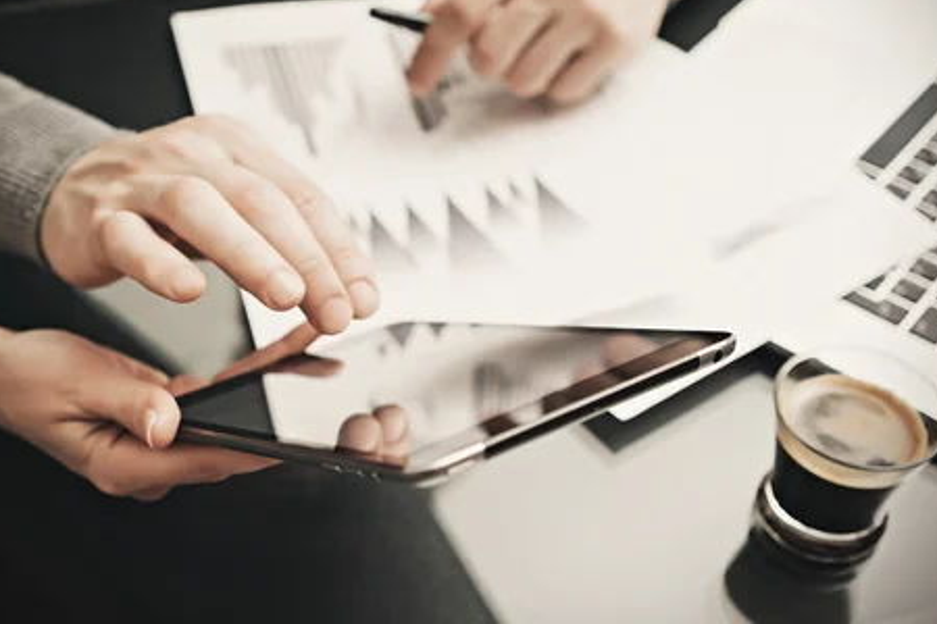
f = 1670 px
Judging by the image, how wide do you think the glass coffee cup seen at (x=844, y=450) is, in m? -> Roughly 0.057 metres.
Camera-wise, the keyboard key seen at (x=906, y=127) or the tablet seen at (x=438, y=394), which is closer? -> The tablet is in front.
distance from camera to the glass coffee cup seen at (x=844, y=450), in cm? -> Depth: 67.1 centimetres.
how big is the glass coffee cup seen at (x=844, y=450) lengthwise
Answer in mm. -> Around 90 millimetres long.
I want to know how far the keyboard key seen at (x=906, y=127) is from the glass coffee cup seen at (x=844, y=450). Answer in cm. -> The distance is about 23.5 centimetres.
